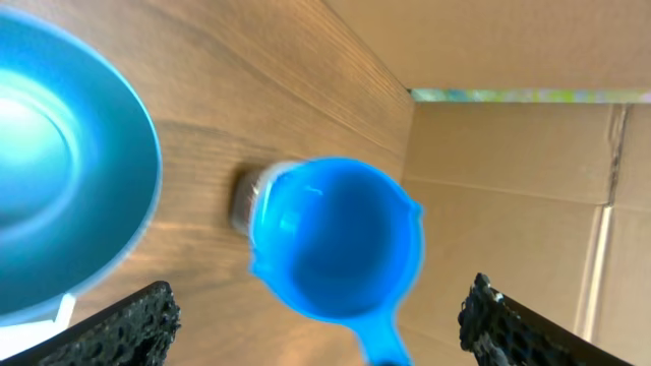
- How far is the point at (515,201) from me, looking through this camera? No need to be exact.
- 0.76 metres.
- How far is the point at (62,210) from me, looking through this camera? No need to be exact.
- 0.26 metres.
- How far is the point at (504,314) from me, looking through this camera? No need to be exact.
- 0.08 metres.
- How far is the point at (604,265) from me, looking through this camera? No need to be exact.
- 0.66 metres.
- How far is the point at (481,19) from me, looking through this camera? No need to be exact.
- 0.51 metres.
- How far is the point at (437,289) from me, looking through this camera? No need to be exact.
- 0.82 metres.
